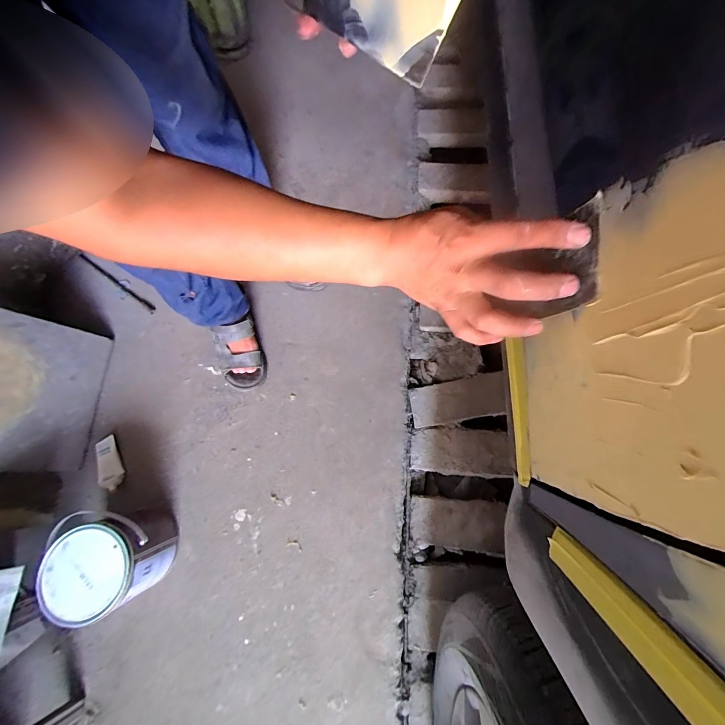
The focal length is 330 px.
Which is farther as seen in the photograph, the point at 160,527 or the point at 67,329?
the point at 67,329

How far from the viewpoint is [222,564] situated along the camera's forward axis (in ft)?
2.298

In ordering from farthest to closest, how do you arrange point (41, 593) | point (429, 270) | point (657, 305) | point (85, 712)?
point (85, 712), point (41, 593), point (429, 270), point (657, 305)

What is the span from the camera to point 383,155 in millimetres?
964

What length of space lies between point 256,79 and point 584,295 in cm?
134.7

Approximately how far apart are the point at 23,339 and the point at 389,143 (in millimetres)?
1055

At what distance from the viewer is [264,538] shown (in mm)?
716

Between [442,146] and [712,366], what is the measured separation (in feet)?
3.760

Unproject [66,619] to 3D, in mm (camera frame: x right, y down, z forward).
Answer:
(-477, 414, 533)

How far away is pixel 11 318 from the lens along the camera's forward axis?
66.2 cm

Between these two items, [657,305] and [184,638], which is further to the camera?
[184,638]

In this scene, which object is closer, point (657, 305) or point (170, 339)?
point (657, 305)

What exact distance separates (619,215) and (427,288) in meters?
0.135

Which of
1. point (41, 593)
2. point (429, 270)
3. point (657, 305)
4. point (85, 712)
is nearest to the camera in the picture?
point (657, 305)

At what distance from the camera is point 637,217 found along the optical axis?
0.648 ft

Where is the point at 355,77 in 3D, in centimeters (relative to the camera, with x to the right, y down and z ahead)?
(-2.2, -94.8, 110.3)

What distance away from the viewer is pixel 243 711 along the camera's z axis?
63.8cm

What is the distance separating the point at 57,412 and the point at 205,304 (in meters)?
0.399

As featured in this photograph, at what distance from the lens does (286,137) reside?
100.2 centimetres

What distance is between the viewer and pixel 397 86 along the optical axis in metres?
1.076

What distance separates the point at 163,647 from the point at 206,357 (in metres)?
0.619

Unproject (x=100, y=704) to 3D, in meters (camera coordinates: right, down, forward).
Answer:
(-0.503, 0.657, 0.635)

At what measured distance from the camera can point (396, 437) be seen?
2.544 feet
